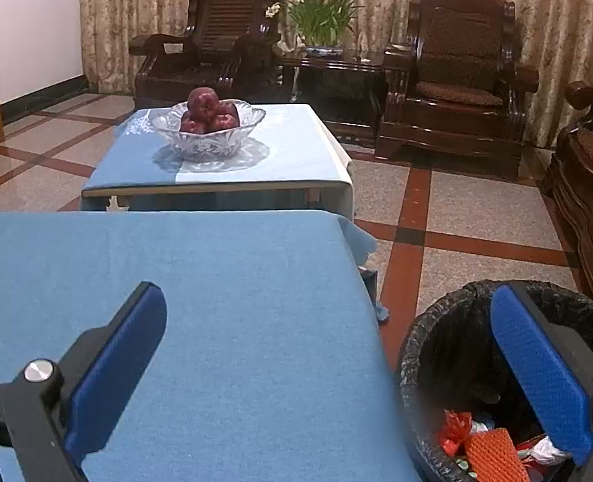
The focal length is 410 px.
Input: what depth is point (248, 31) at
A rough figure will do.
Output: 243 centimetres
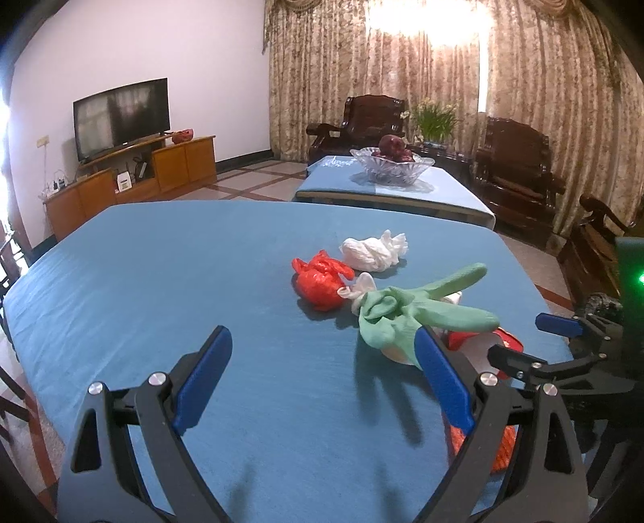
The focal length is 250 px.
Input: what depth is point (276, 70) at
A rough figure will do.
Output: 294 centimetres
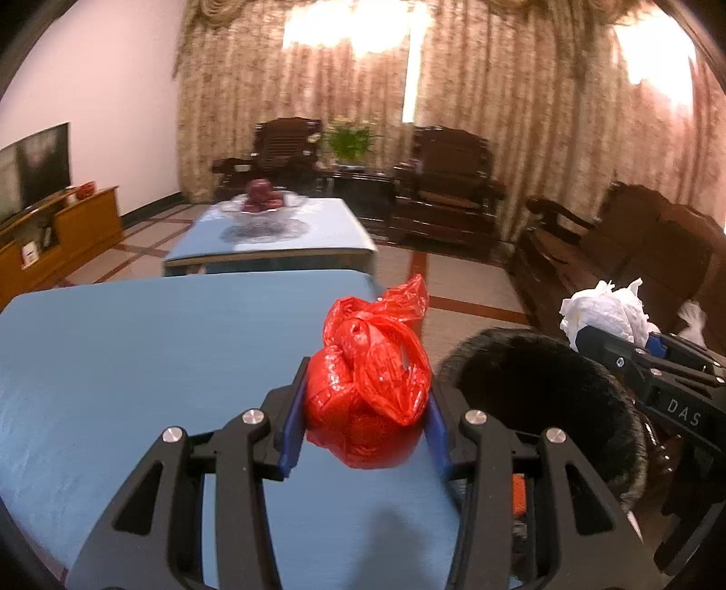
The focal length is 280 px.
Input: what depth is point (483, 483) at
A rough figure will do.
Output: 5 centimetres
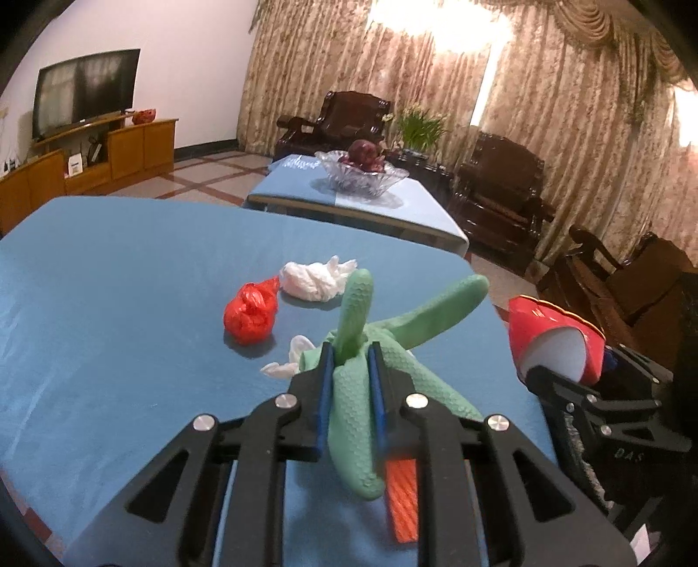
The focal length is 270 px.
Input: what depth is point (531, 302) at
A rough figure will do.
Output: 17 centimetres
